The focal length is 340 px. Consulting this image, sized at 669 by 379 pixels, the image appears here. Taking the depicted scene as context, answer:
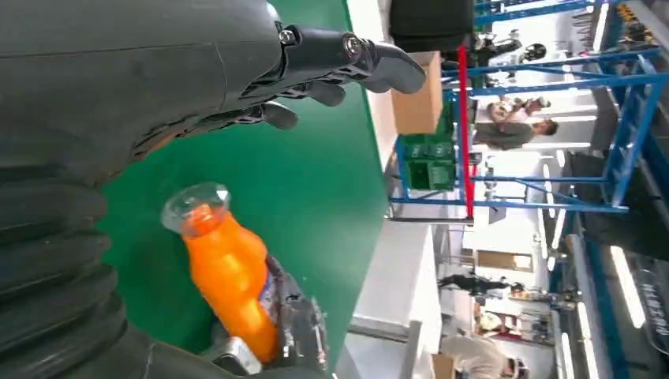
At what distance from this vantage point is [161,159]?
28.8cm

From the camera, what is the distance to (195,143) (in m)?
0.322

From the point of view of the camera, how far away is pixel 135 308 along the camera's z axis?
0.266m

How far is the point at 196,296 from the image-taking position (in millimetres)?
324

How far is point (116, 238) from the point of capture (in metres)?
0.252

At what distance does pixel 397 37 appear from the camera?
3.039ft

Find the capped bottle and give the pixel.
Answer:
[225,264]
